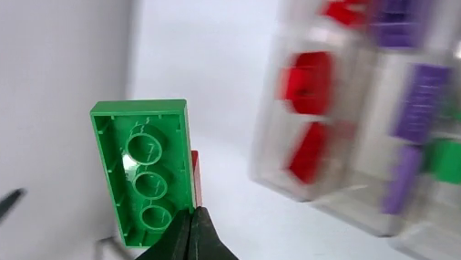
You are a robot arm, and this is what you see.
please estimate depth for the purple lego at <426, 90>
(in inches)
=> 11.3 in
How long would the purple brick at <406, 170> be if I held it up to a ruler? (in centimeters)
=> 6.0 cm
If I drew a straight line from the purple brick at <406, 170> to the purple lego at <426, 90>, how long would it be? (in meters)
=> 0.066 m
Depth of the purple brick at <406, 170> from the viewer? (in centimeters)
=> 29.7 cm
